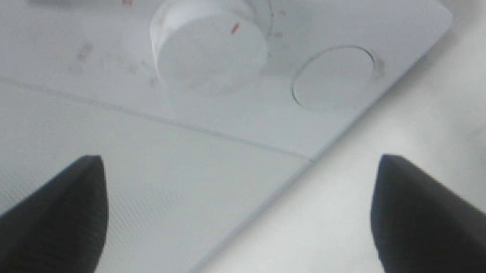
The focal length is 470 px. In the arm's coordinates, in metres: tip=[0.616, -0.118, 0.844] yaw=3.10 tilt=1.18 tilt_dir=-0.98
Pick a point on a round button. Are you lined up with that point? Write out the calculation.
Round button: at (335, 76)
Spot straight below the gripper: (461, 227)
Gap right in the picture ≈ -0.016 m
Gap up in the picture ≈ 0.057 m
Picture right, in the arm's axes = (cos(yaw), sin(yaw)) = (cos(3.10), sin(3.10)) = (-0.999, 0.042)
Picture up, in the arm's axes = (-sin(yaw), cos(yaw)) = (-0.042, -0.999)
Move = gap right × picture right + gap up × picture up = -0.016 × (-0.999, 0.042) + 0.057 × (-0.042, -0.999) = (0.014, -0.058) m
Goal = tip + move = (0.616, -0.118) + (0.014, -0.058) = (0.630, -0.176) m
Length of the move = √(0.014² + (-0.058)²) = 0.060 m
Lined up (within 0.02 m)? 0.060 ≥ 0.02, so no
